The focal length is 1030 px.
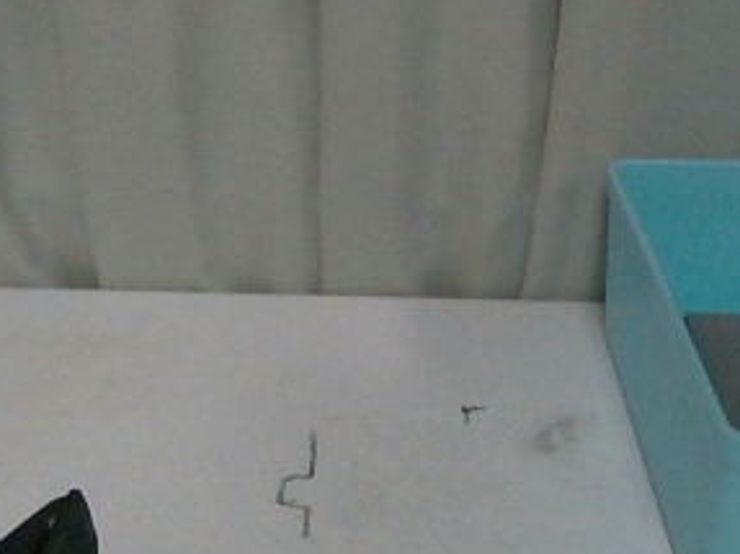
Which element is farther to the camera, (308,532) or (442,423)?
(442,423)

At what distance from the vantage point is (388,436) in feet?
1.682

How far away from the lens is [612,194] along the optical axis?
535 mm

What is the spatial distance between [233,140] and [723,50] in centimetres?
26.1

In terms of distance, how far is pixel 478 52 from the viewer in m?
0.526

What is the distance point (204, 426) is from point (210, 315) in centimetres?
10.0

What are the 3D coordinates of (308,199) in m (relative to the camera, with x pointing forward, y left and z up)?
(0.587, 0.035, 0.044)

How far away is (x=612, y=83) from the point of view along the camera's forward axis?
52.6cm

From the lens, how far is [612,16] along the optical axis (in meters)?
0.504

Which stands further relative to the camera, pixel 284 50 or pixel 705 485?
pixel 284 50

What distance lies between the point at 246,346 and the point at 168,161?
0.363 ft

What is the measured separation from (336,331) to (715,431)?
0.265 metres

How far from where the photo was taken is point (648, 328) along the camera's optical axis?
471 mm

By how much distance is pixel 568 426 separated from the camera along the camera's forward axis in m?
0.517

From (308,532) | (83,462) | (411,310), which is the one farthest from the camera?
(411,310)

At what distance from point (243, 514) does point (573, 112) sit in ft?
0.861

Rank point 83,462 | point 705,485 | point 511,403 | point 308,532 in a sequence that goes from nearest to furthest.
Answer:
point 705,485
point 308,532
point 83,462
point 511,403

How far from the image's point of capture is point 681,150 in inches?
21.72

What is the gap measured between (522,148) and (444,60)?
68 mm

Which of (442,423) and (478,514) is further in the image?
(442,423)

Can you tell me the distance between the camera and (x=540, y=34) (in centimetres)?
52.3

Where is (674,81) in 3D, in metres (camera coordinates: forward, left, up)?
(0.528, -0.157, 0.101)

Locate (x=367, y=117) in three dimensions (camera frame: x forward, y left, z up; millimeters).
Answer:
(547, 1, 84)
